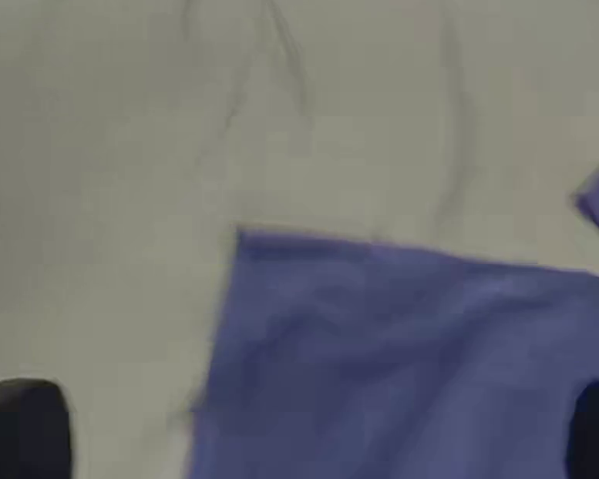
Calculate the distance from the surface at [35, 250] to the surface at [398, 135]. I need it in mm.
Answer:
284
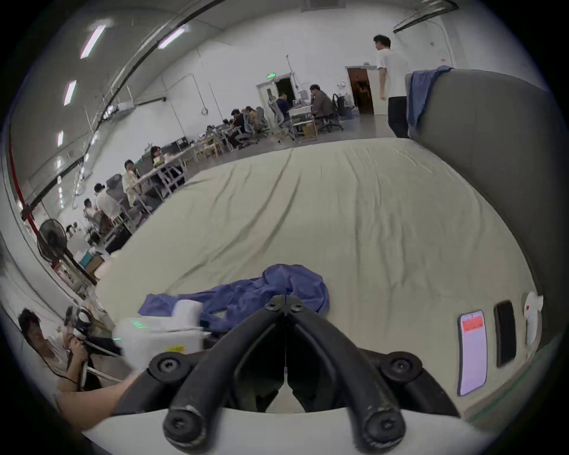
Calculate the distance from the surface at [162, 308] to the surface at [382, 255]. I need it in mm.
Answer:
601
